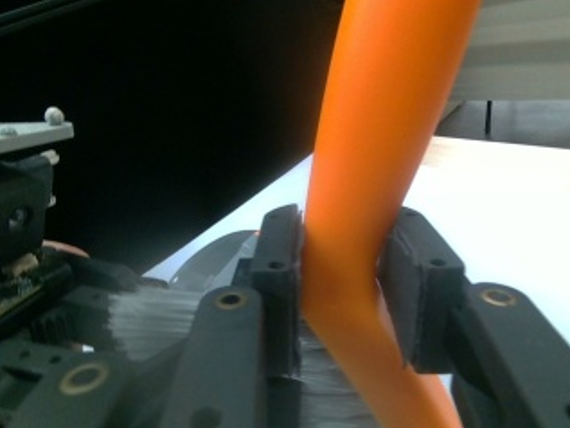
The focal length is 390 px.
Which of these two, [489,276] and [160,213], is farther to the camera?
[160,213]

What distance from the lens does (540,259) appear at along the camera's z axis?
0.281 metres

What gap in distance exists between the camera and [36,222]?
0.509ft

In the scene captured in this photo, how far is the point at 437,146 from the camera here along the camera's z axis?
19.87 inches

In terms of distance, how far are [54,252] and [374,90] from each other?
0.150 meters

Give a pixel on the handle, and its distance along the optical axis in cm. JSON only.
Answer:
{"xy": [374, 133], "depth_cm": 7.6}

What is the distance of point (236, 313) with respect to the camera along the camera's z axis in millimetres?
63

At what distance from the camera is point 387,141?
0.077 m

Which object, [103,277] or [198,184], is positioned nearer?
[103,277]

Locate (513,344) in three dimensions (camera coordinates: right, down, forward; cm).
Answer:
(3.3, 1.9, 5.4)

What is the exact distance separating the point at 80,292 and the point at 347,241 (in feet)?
0.389

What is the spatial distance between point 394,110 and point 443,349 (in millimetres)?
48

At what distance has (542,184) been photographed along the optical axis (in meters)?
0.347

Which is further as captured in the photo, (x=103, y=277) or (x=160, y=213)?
(x=160, y=213)

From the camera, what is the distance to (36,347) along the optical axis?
0.121 meters

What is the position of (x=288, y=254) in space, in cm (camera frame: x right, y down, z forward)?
(0.1, 0.8, 7.8)

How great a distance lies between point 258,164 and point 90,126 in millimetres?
332

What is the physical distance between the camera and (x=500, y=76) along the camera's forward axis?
4.280 ft
